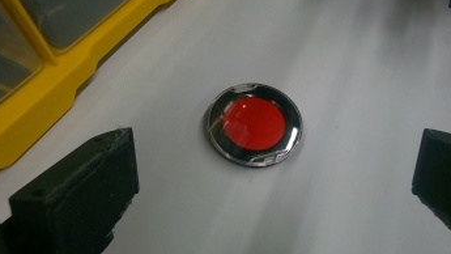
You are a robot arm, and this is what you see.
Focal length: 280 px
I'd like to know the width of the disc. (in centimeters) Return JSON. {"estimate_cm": 6.3}
